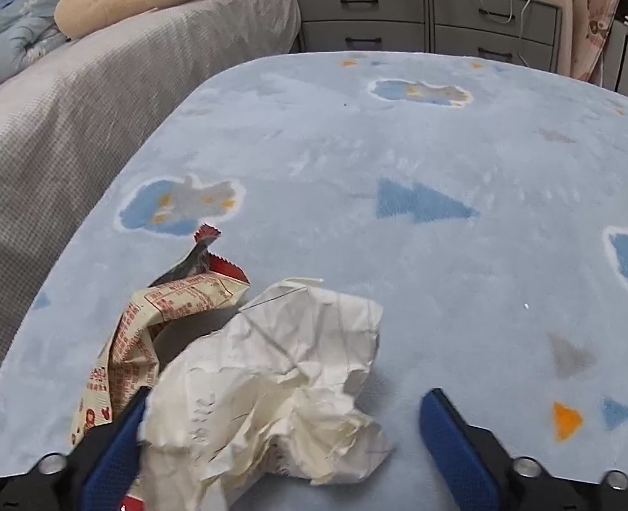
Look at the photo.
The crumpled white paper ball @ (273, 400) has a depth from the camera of 0.095 metres.
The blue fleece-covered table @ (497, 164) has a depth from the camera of 0.201 metres.
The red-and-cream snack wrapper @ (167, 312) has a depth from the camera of 0.113 metres.
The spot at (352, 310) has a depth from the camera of 0.097 metres.
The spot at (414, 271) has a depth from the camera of 0.155 metres.
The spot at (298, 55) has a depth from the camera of 0.368 metres.
